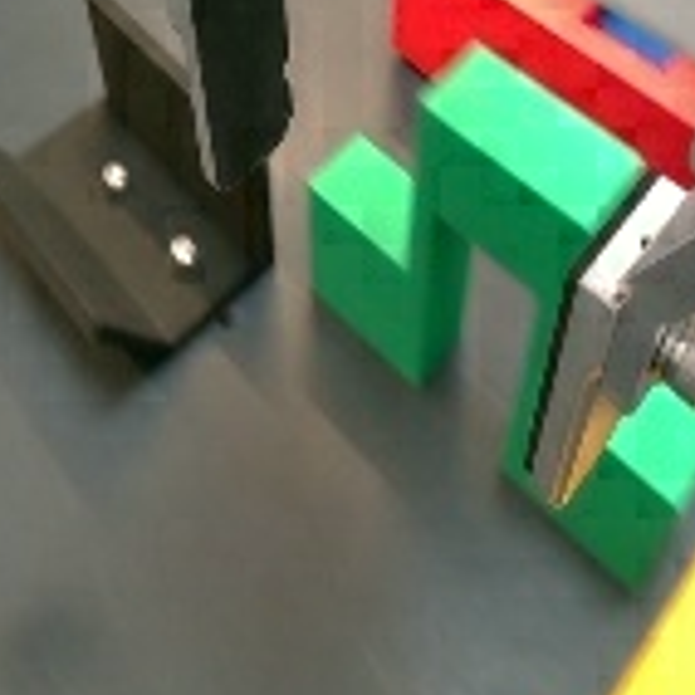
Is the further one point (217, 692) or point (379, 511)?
point (379, 511)

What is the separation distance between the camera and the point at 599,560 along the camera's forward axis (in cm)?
27.2

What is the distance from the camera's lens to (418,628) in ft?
0.853

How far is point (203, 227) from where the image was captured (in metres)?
0.343

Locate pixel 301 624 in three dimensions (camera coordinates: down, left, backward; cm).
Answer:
(7.2, 1.6, -26.1)

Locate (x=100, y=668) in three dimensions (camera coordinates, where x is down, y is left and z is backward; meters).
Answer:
(0.082, 0.084, -0.253)

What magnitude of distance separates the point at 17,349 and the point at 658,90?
27.5 centimetres

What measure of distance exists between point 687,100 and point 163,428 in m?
0.231

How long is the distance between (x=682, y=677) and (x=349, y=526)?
4.65 inches

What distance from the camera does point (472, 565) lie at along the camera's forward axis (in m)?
0.272

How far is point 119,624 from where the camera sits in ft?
0.854

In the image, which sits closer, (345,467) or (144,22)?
(345,467)

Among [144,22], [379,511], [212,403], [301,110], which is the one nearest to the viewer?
[379,511]

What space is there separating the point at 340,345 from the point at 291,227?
5.7cm

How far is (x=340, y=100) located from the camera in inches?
15.65

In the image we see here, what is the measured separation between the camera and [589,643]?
0.845ft

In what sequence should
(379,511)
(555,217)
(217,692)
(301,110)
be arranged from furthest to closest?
(301,110)
(379,511)
(217,692)
(555,217)

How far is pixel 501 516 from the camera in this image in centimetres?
28.2

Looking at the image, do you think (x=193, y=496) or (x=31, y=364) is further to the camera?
(x=31, y=364)

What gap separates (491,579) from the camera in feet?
0.883

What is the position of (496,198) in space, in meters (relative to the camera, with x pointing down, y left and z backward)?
(-0.033, -0.045, -0.232)

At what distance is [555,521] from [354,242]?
0.358ft

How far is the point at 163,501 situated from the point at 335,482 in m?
0.065
